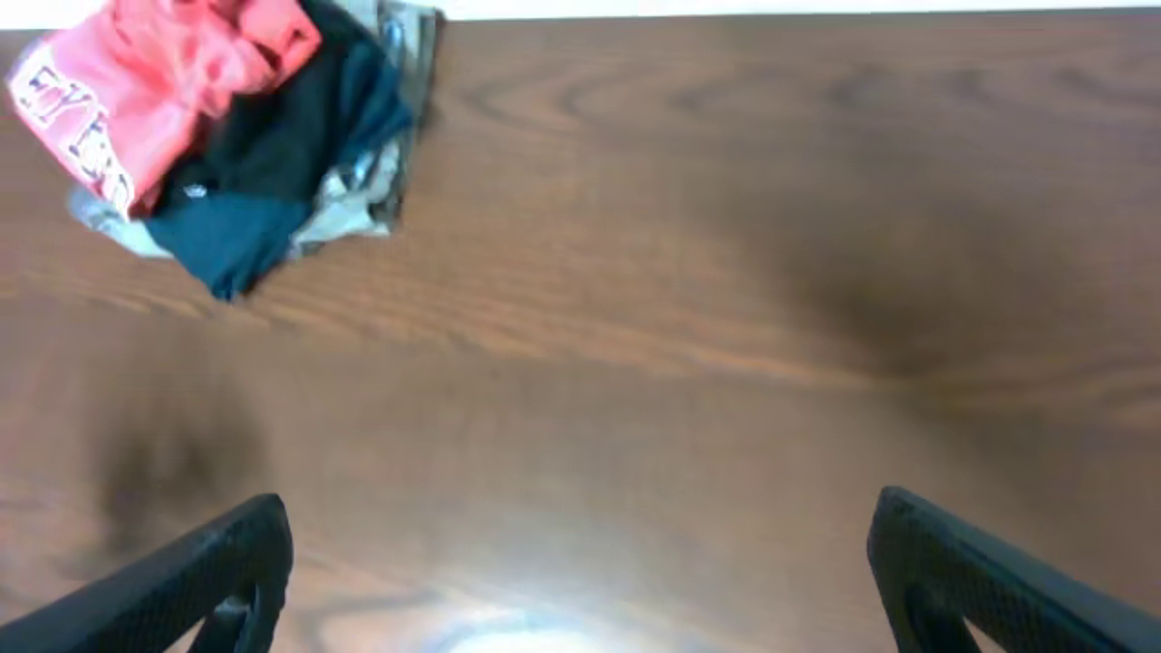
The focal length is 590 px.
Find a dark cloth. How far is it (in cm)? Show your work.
Position in the image: (300, 129)
Opposite edges: (175, 257), (376, 42)
Apparent size = √((376 - 175)² + (257 - 42)²) = 294 px
True size ≈ 24.7 cm
Depth = focal length × true size / apparent size = 590 × 24.7 / 294 = 49.6 cm
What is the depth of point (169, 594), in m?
0.068
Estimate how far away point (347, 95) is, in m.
0.487
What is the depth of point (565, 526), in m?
0.414
